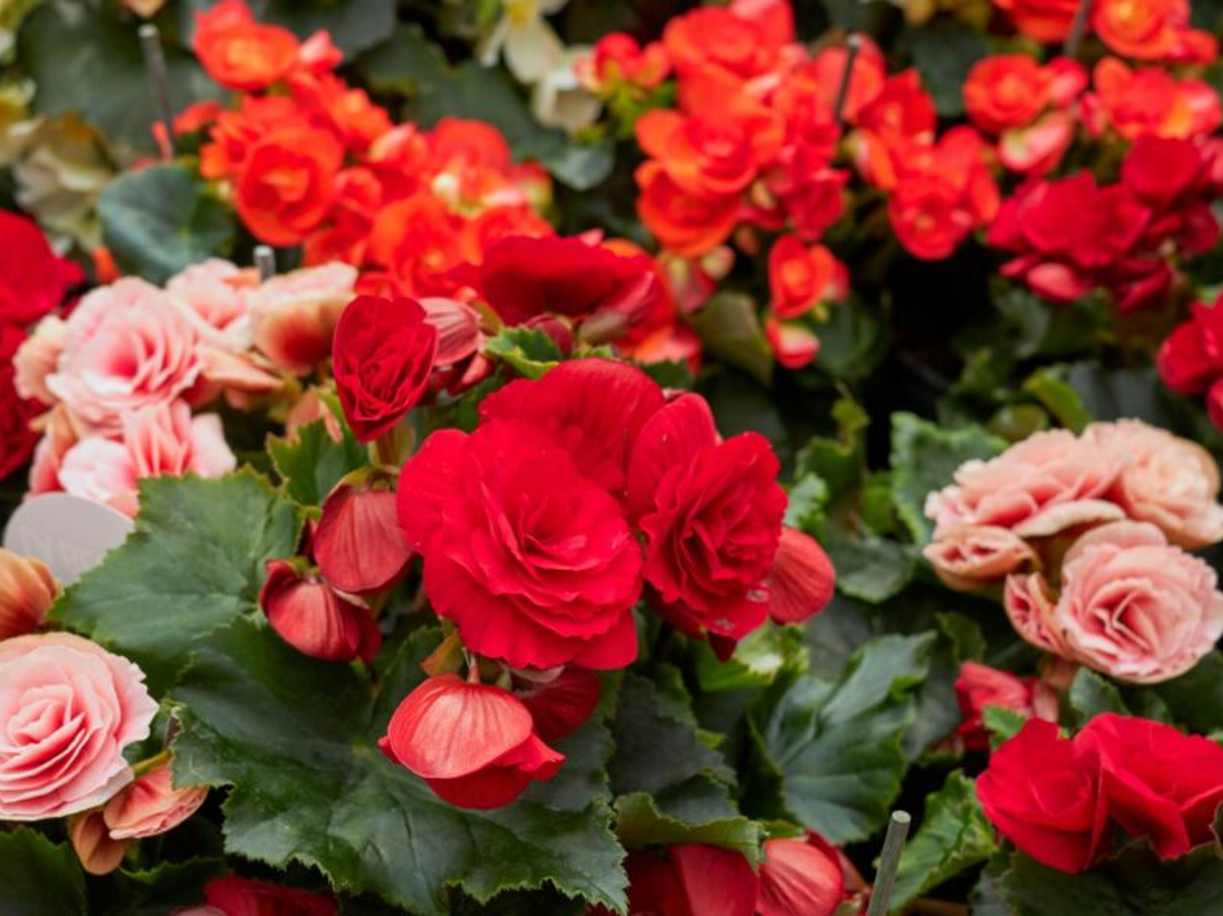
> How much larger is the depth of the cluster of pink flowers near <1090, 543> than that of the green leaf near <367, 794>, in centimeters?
11.2
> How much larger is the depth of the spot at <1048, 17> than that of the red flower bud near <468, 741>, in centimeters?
45.5
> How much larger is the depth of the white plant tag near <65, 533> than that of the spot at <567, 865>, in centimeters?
9.7
